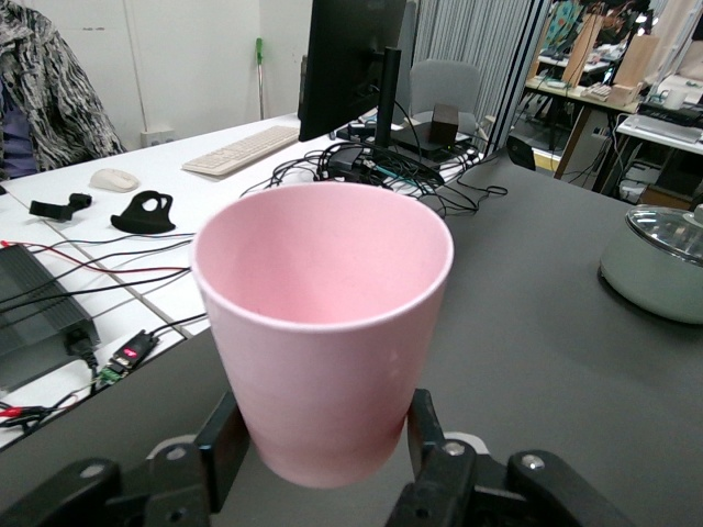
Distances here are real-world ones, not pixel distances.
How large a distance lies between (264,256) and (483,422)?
51.4 cm

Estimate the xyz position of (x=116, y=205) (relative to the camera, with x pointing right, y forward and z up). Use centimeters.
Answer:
(-51.5, 91.5, 13.5)

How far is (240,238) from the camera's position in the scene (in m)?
0.137

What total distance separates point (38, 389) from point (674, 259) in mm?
984

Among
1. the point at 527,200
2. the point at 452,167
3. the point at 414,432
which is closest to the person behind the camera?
the point at 414,432

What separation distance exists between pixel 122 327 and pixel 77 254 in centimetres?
23.3

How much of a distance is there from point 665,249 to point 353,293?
2.588 ft

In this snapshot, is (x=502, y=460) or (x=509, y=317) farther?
(x=509, y=317)

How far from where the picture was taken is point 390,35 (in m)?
1.108

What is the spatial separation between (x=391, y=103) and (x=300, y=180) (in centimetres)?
30.1

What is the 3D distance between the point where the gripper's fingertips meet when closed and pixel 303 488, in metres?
0.362

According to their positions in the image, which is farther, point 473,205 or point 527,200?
point 527,200

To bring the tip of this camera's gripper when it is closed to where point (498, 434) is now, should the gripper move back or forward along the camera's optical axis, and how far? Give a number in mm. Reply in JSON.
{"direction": "forward", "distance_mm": 393}

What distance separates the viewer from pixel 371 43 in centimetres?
102.8

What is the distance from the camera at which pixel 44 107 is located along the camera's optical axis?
128.0 centimetres

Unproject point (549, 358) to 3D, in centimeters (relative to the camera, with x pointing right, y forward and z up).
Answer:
(31.2, 67.8, -14.5)

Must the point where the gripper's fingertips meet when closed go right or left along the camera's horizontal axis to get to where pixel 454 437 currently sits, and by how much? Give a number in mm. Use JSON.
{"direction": "right", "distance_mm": 40}

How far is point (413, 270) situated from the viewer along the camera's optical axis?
0.143 m

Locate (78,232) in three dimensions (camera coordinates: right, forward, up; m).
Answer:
(-0.537, 0.820, 0.070)

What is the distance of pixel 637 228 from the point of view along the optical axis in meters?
0.781

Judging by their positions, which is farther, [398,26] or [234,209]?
[398,26]

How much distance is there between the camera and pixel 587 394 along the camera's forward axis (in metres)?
0.626

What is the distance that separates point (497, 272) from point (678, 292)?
0.307 m

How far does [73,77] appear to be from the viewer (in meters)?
1.305

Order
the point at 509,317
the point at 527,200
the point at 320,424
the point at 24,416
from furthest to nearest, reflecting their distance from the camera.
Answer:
1. the point at 527,200
2. the point at 509,317
3. the point at 24,416
4. the point at 320,424

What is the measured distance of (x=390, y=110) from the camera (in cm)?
108.1

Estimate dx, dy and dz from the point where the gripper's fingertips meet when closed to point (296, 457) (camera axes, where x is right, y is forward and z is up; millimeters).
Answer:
(-8, -35, 5)
